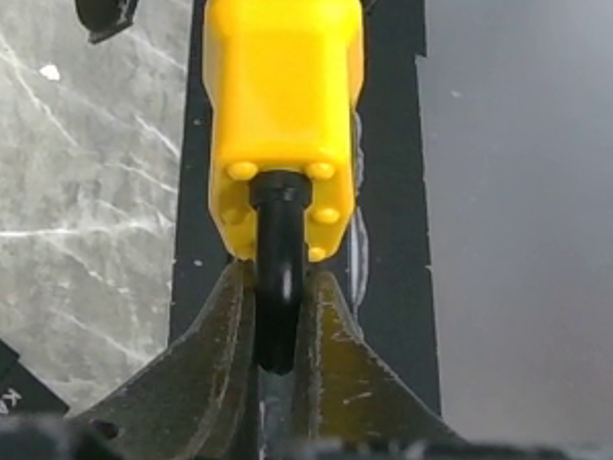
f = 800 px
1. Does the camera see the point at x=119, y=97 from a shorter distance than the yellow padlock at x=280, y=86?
No
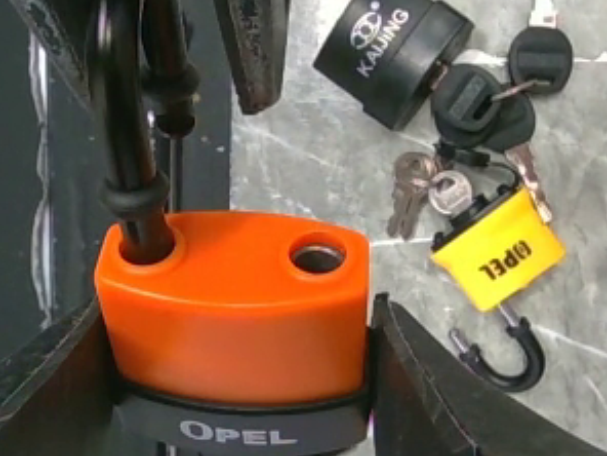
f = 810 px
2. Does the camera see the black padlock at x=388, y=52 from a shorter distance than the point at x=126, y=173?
No
